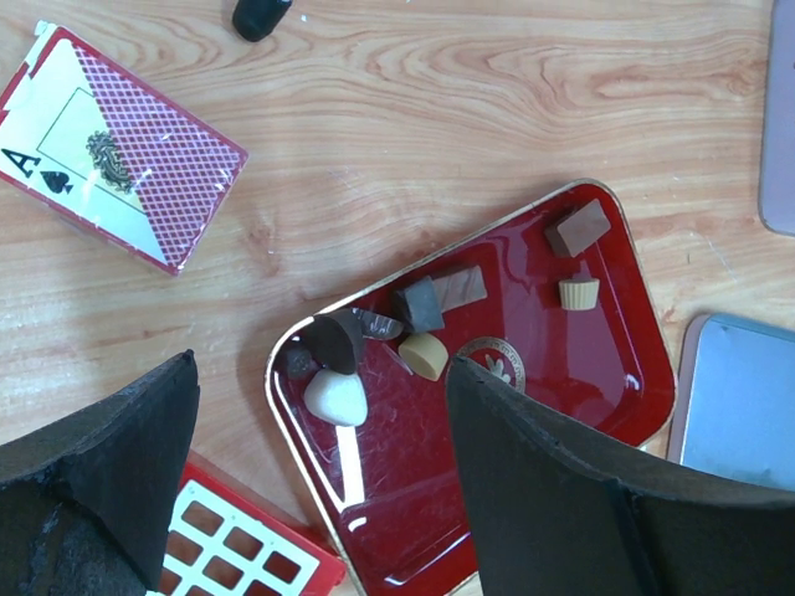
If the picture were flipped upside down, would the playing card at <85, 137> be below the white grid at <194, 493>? Yes
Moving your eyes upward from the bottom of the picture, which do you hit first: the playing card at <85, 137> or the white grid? The white grid
